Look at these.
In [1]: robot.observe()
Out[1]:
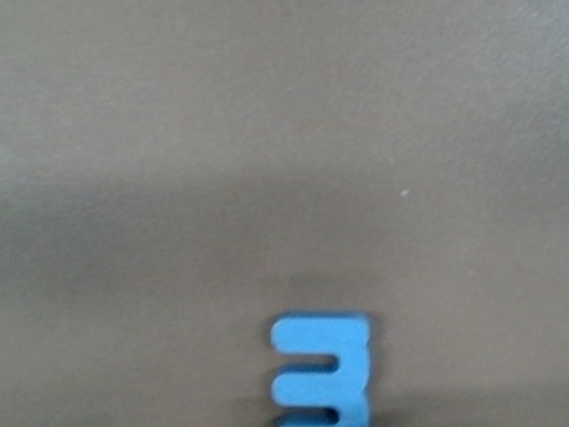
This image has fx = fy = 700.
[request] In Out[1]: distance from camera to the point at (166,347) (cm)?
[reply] 18.3 centimetres.
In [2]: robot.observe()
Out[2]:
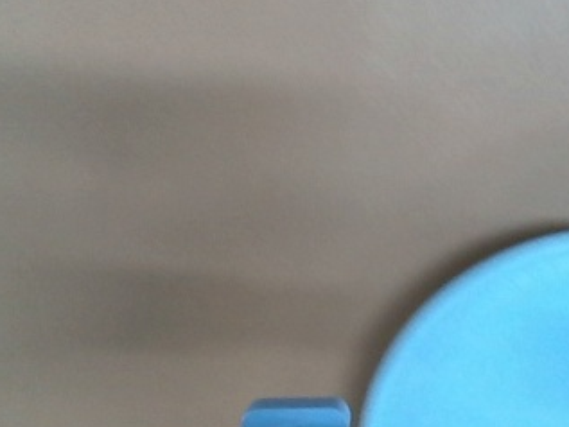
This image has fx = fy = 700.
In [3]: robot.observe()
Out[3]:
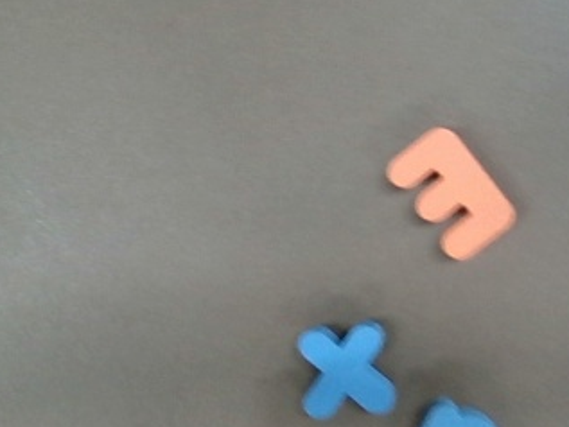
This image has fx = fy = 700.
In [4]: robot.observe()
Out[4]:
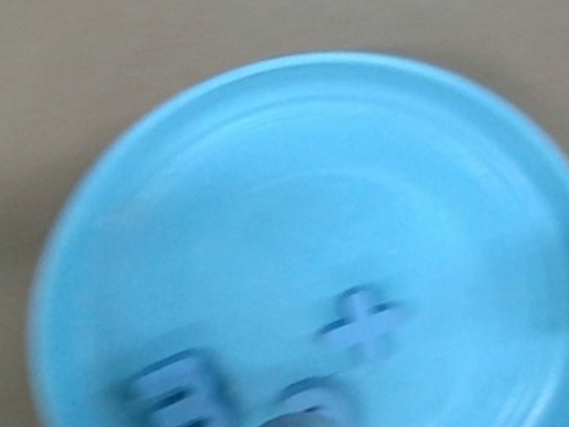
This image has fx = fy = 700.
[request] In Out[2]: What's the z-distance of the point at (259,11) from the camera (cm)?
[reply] 27.3 centimetres.
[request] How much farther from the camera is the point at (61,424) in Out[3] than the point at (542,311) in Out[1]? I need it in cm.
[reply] 3.9 centimetres.
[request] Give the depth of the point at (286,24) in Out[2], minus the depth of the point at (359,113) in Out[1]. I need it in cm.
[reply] 10.1 centimetres.
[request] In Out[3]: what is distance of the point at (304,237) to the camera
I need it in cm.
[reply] 19.3 centimetres.
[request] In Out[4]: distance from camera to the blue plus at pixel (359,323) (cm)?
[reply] 24.9 centimetres.
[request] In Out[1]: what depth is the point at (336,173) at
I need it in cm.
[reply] 17.4 centimetres.
